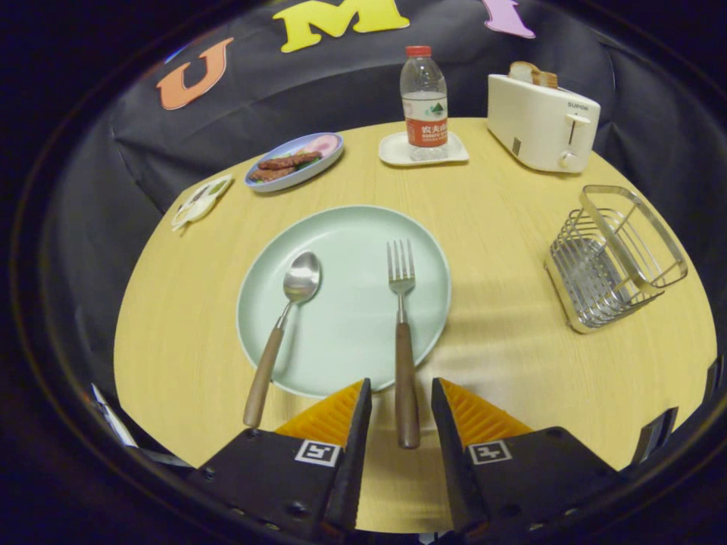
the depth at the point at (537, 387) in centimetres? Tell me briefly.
Looks like 13.3cm.
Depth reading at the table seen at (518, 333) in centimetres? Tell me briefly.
16.5cm or so.
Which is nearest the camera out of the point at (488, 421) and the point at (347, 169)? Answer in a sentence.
The point at (488, 421) is closer to the camera.
